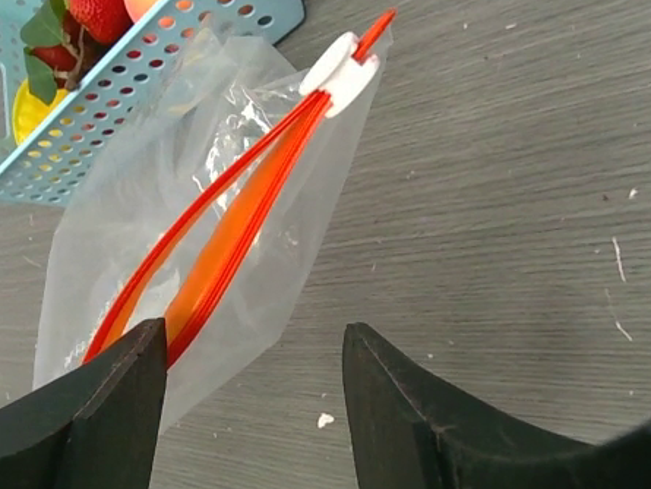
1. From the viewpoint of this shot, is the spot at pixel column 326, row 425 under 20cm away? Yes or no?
no
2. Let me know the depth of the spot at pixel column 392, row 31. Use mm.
300mm
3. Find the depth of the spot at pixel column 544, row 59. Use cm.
25.3cm
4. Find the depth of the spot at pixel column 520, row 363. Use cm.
24.1cm
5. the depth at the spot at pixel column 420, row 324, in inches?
10.6in
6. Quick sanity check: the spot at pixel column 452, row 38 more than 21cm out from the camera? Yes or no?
yes
